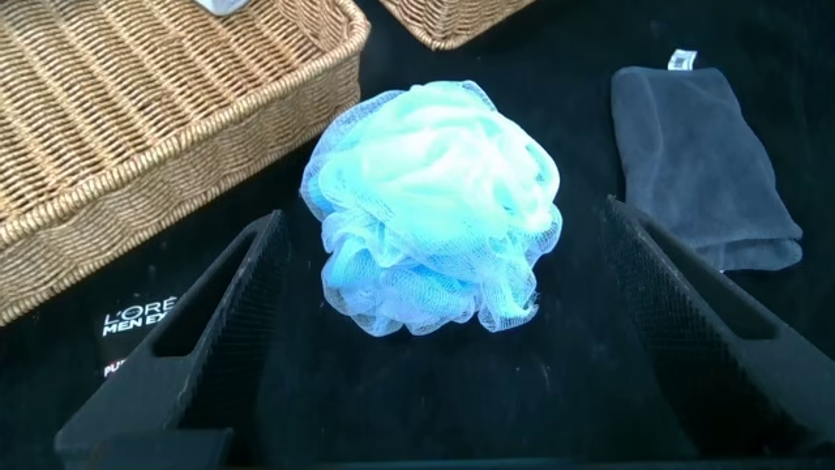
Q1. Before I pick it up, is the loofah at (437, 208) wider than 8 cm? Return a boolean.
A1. True

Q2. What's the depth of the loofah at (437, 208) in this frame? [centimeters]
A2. 19 cm.

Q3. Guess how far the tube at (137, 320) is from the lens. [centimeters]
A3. 24 cm.

